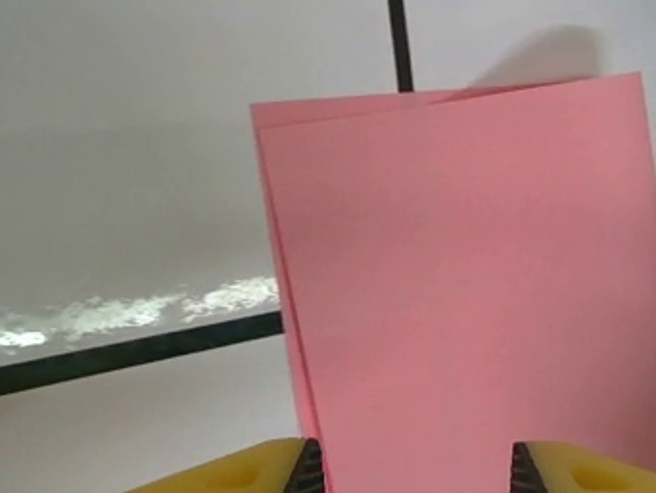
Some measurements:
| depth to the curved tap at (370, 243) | Curved tap not visible. |
| camera range to the point at (572, 8) | 168 millimeters. |
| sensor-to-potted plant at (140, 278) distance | Not in view. |
